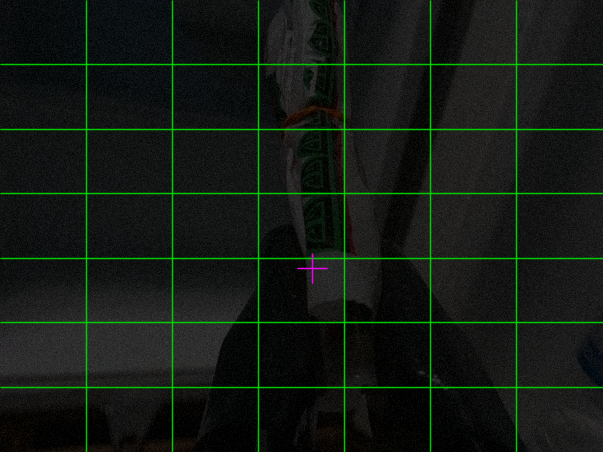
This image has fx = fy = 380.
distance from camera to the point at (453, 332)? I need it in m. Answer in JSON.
{"answer_m": 0.061}
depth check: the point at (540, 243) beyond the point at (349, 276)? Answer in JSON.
{"answer": true}
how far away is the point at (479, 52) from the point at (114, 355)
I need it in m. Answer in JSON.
{"answer_m": 0.351}
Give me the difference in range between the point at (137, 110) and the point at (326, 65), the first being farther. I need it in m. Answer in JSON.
{"answer_m": 0.296}
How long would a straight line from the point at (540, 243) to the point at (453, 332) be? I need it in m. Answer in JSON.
{"answer_m": 0.186}
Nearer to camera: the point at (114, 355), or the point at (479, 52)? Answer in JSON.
{"answer": "point at (479, 52)"}
